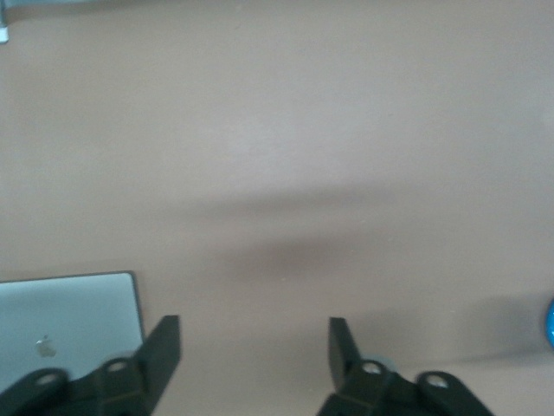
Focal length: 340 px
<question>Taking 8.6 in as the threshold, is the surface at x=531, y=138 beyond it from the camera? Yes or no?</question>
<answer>yes</answer>
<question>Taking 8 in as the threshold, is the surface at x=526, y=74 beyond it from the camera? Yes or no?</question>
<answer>yes</answer>
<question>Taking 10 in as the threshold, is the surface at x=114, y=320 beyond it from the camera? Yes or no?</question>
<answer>yes</answer>
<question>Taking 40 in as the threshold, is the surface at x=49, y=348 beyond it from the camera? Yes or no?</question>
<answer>no</answer>
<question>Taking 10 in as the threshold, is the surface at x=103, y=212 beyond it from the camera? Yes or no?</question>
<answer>yes</answer>
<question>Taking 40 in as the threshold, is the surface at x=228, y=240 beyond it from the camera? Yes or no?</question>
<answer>no</answer>
